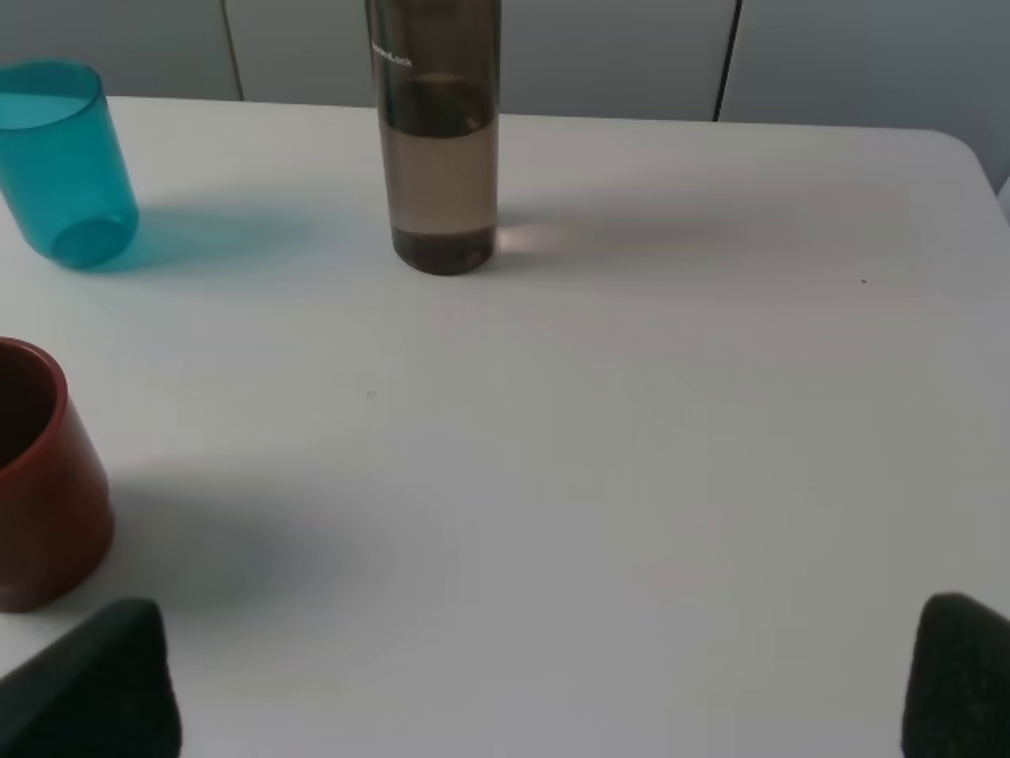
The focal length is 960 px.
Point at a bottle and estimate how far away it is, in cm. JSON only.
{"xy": [436, 48], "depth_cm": 44.3}
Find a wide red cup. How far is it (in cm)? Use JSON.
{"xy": [54, 485], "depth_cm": 36.0}
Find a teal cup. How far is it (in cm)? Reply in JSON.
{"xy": [65, 182], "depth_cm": 50.0}
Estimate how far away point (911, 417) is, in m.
0.485
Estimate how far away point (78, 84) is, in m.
0.515
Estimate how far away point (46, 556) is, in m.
0.378
